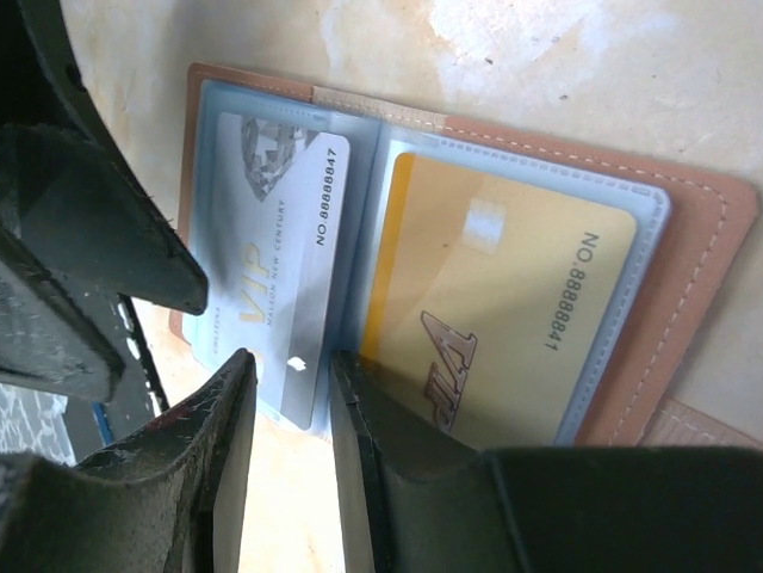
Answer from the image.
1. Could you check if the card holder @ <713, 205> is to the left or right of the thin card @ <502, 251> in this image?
right
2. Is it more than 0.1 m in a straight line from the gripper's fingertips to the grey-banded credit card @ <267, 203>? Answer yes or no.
No
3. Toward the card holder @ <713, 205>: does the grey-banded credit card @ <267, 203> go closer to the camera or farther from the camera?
closer
